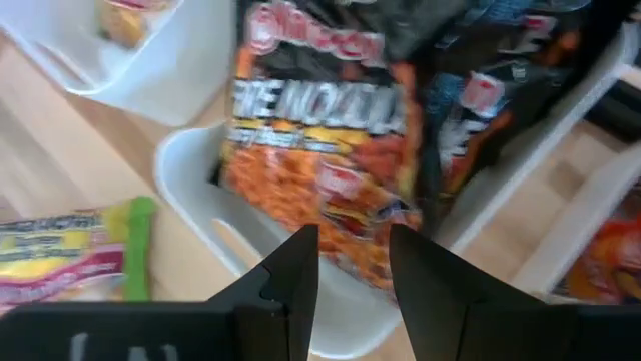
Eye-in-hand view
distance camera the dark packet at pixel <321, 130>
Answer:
Around 0.135 metres.
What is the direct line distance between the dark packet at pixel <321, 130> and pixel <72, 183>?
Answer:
Around 0.255 metres.
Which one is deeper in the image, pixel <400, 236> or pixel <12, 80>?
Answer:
Pixel <12, 80>.
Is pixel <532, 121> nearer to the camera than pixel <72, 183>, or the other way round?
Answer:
Pixel <532, 121>.
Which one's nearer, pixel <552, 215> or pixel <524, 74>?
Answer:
Pixel <524, 74>.
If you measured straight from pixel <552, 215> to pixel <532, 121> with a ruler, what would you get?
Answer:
Around 0.083 metres.
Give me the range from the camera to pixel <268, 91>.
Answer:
Around 0.150 metres.
